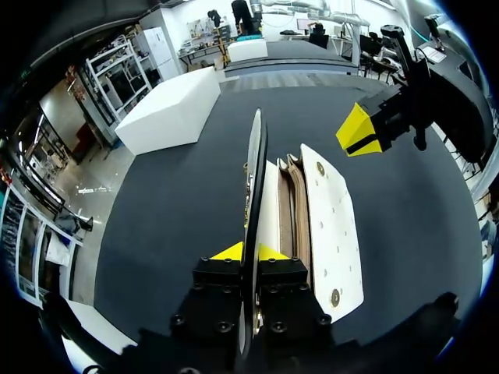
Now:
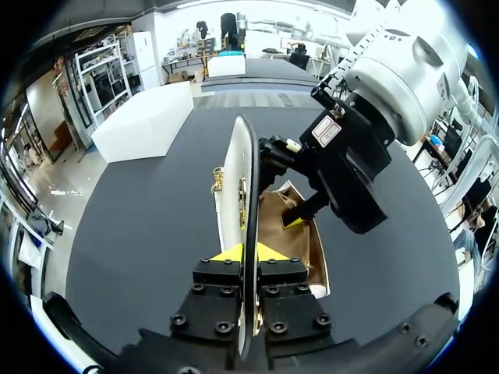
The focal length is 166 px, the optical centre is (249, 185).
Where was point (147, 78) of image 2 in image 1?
[166, 71]
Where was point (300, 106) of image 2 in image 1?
[331, 84]
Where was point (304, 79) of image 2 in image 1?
[328, 58]
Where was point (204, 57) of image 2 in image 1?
[221, 44]
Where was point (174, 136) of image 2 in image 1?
[203, 122]
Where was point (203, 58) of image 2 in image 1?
[221, 46]
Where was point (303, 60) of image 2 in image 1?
[323, 40]
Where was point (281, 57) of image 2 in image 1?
[300, 38]
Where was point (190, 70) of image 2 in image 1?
[209, 59]
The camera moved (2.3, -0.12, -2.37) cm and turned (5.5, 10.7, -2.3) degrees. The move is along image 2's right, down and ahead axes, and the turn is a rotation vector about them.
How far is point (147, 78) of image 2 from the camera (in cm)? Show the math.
Match in image 1: (166, 71)
Lens distortion: too large to triangulate
Depth by eye ~ 323.2 cm
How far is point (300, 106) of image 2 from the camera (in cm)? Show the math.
Match in image 1: (331, 84)
Lens distortion: too large to triangulate
Depth by eye ~ 73.1 cm
